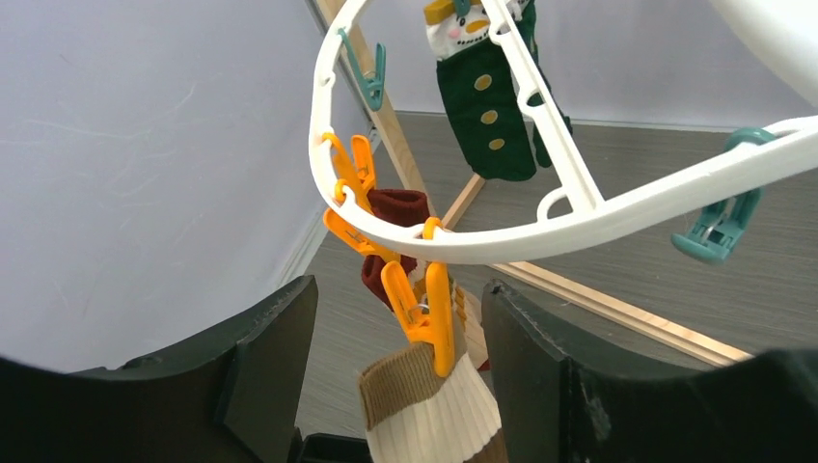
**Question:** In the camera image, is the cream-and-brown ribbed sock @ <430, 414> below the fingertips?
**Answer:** Yes

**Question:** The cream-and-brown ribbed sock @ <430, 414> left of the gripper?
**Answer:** No

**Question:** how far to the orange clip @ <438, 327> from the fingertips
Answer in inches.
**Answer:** 2.1

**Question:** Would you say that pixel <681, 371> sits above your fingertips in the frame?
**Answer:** No

